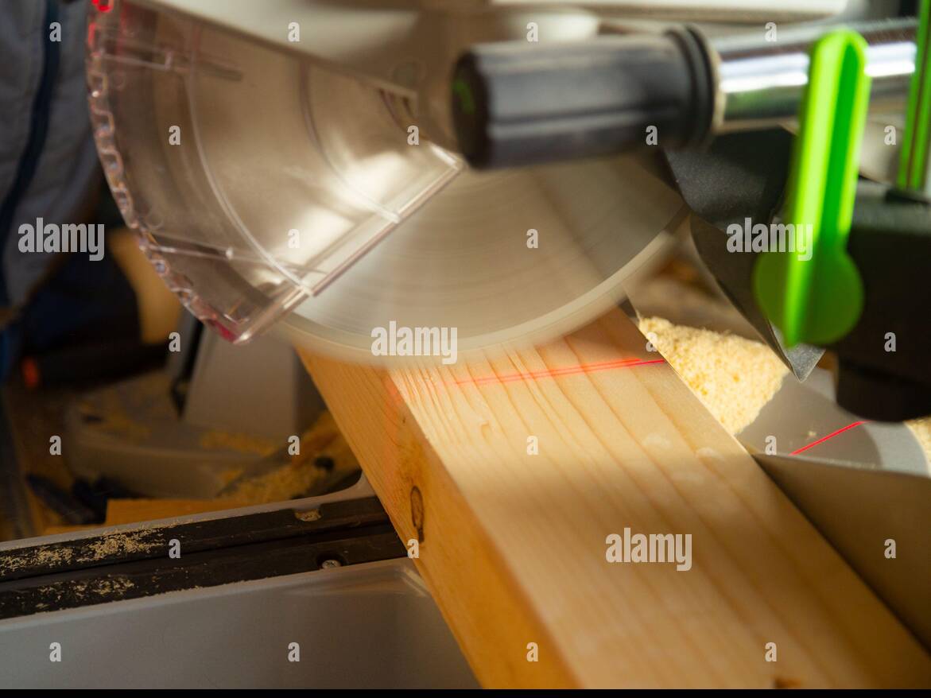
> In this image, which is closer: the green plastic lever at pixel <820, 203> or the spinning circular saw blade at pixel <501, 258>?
the green plastic lever
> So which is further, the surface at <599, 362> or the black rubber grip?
the surface at <599, 362>
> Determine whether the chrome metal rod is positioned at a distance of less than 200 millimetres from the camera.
no
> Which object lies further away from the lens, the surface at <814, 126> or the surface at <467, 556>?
the surface at <467, 556>
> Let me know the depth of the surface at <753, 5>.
411 millimetres
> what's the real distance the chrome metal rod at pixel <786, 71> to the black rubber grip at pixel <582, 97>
58 millimetres
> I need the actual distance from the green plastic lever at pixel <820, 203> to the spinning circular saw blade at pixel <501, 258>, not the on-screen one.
141 millimetres
